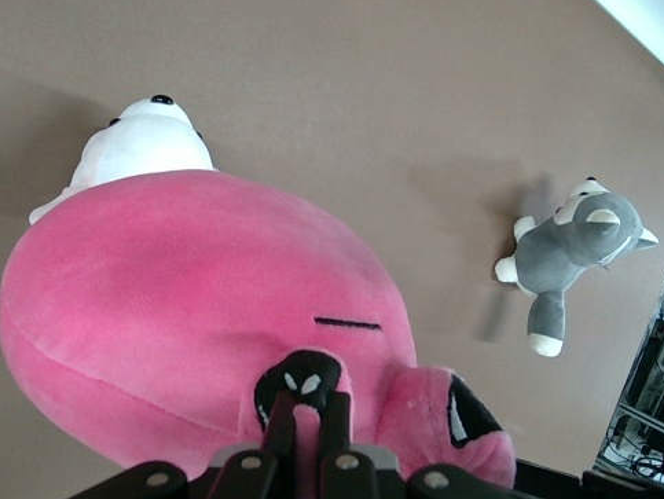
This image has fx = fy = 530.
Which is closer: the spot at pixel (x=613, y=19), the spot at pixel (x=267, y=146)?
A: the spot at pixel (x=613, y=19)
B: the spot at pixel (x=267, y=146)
B
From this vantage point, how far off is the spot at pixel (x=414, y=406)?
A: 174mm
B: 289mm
A
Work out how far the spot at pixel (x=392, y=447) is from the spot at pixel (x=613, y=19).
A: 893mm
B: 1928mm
A
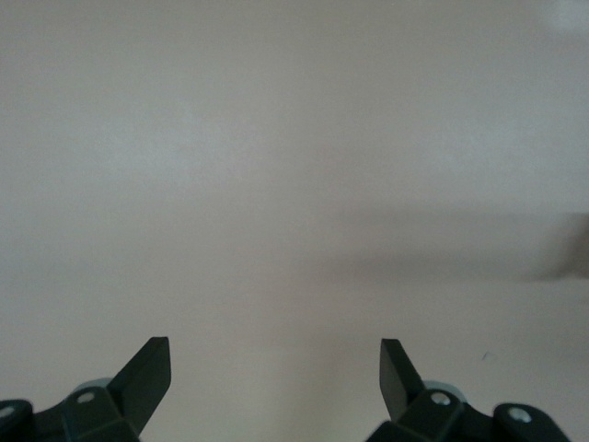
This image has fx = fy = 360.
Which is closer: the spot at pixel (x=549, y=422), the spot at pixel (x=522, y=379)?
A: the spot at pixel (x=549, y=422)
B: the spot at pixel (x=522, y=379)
A
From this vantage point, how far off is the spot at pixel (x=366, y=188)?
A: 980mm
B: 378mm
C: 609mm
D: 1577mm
C
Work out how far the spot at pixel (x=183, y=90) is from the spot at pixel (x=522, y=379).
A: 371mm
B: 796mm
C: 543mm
B
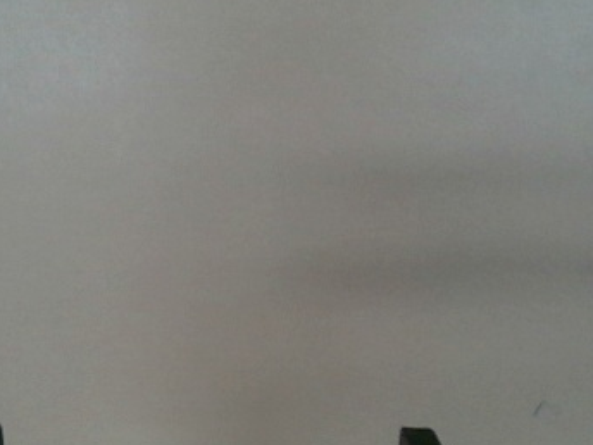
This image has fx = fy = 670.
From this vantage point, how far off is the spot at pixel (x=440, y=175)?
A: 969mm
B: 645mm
B
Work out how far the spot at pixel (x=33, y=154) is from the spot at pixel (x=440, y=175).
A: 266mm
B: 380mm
B
